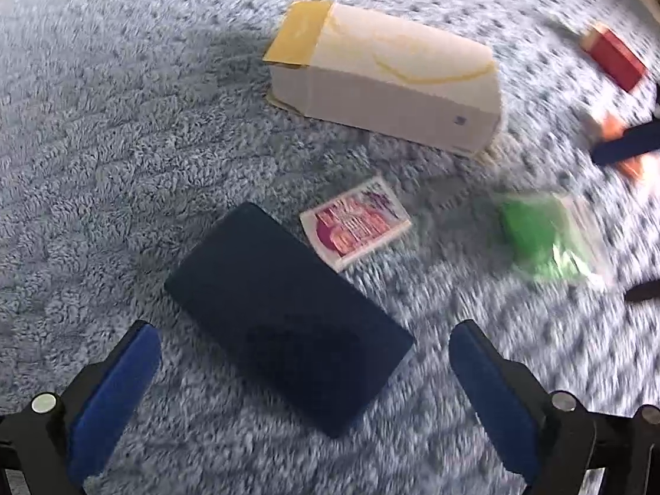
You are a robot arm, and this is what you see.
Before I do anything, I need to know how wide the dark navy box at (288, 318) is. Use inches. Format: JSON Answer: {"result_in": 2.0}
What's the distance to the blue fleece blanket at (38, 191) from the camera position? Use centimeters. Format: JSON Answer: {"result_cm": 16.0}
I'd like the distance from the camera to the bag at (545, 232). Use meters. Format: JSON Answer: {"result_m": 0.140}
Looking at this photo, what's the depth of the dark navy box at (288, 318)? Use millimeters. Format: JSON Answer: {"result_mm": 133}
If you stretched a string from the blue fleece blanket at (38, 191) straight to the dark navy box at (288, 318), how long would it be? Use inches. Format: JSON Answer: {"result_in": 6.1}
